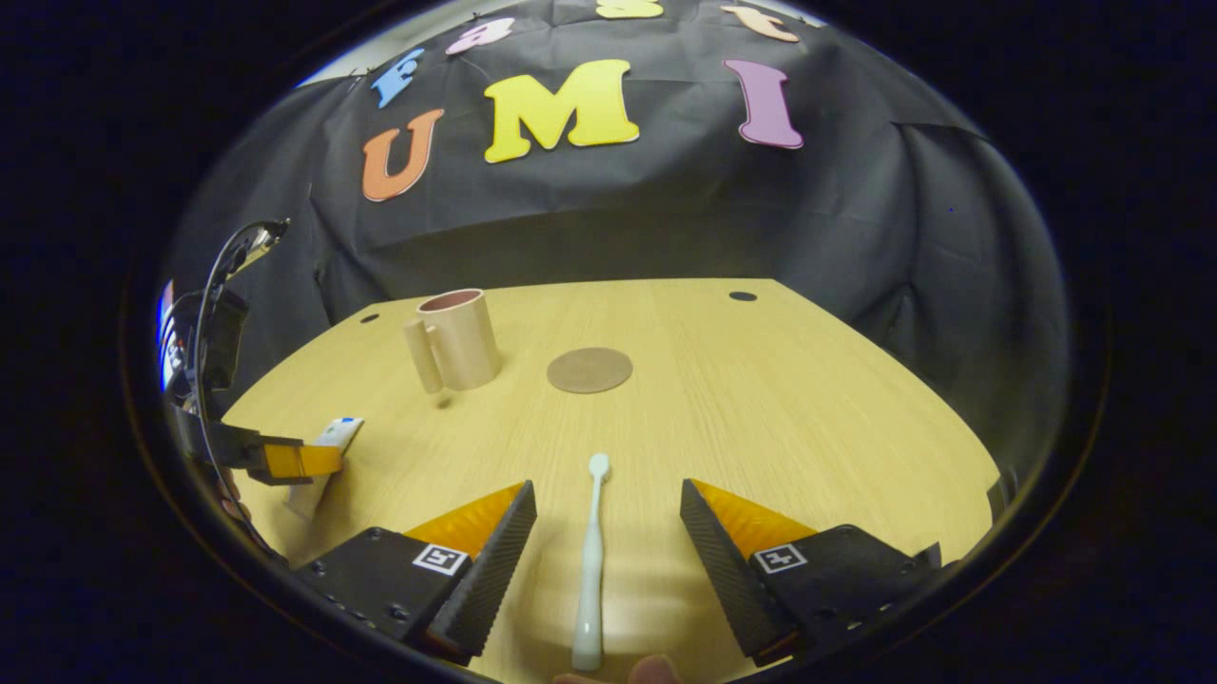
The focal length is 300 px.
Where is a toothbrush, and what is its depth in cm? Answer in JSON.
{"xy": [590, 560], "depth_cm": 12.2}
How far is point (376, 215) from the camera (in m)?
0.584
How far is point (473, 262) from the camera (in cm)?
63.6
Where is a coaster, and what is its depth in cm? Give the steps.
Pixel: (590, 370)
Edge pixels: (547, 370), (632, 370)
Span in the image = 632 − 547 = 85 px
Real span ≈ 8.9 cm
Distance = focal length × real span / span in the image = 300 × 8.9 / 85 = 31.4 cm
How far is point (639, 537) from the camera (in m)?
0.142
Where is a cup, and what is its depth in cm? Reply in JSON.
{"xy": [457, 339], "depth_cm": 26.5}
